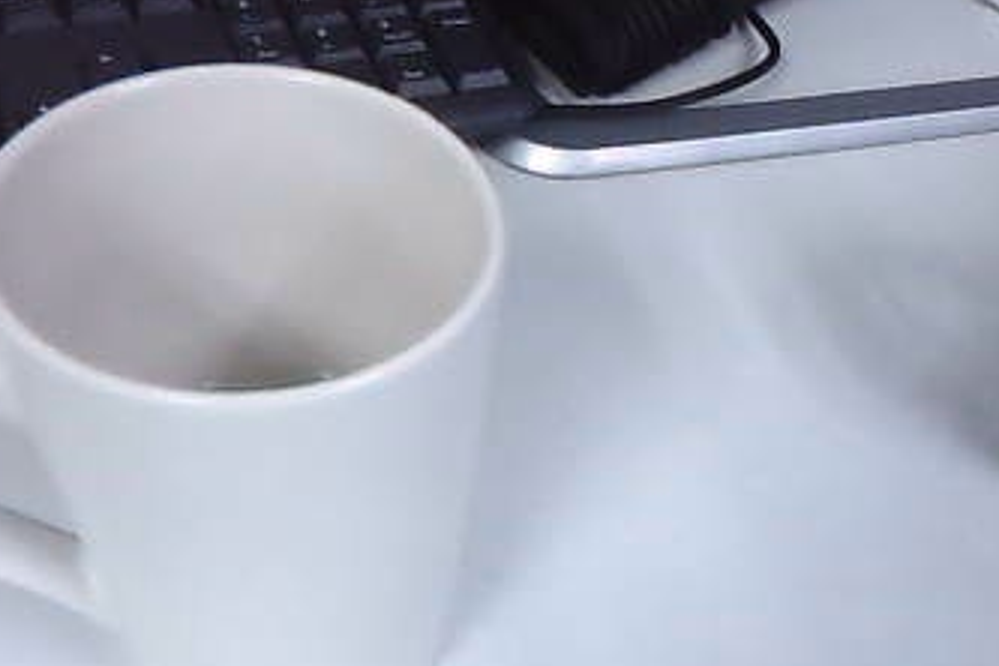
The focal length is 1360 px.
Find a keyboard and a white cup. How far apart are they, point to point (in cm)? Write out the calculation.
Keyboard: at (22, 31), depth ≈ 39.7 cm
White cup: at (250, 415), depth ≈ 20.1 cm
Difference across the image ≈ 16.9 cm
Depth difference = 39.7 − 20.1 = 19.6 cm
Distance = √(difference across the image² + depth difference²) = √(16.9² + 19.6²) = 25.9 cm
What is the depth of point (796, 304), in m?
0.406
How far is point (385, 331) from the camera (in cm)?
27.7
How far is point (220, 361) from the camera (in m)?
0.287
